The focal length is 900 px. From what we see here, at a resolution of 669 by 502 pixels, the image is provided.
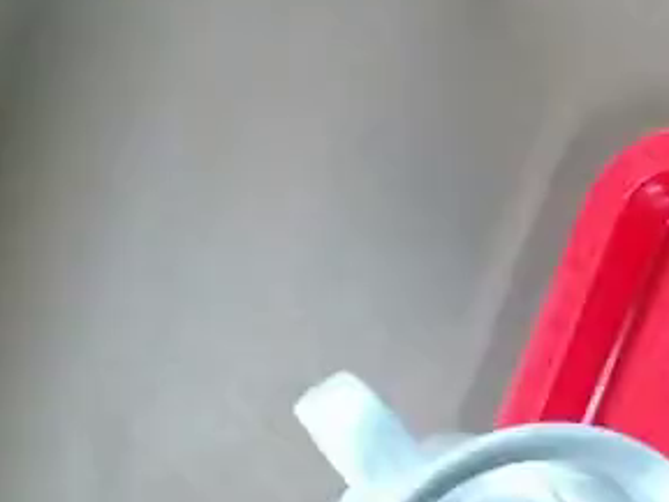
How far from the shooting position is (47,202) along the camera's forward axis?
48.2 centimetres

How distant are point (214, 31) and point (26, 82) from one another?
124 millimetres

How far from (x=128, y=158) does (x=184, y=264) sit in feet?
0.210

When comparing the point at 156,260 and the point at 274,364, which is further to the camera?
the point at 156,260

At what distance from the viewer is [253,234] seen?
0.415 meters

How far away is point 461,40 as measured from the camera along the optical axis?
1.210ft

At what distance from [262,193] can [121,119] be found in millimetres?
95

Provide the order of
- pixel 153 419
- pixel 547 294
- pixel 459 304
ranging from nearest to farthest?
pixel 547 294 → pixel 459 304 → pixel 153 419

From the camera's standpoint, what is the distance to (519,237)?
35.0 cm

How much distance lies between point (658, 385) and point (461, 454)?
198 mm

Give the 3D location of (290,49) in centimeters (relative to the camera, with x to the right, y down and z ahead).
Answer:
(-1.9, -9.0, 41.1)

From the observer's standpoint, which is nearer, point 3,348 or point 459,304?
point 459,304

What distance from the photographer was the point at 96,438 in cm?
45.6

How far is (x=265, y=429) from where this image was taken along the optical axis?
40.6 cm

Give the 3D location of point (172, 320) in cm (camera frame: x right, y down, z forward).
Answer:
(-7.7, 3.4, 43.6)

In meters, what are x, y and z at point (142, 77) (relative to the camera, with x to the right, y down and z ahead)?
(-0.093, -0.085, 0.454)

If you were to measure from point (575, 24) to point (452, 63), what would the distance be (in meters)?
0.052

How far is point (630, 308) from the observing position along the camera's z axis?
32.2 cm

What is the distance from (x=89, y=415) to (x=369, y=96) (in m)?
0.216

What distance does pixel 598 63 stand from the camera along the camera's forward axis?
339 mm

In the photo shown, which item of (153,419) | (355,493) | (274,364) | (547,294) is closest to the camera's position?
(355,493)

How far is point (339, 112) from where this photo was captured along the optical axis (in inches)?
15.61

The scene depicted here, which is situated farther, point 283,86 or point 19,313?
point 19,313
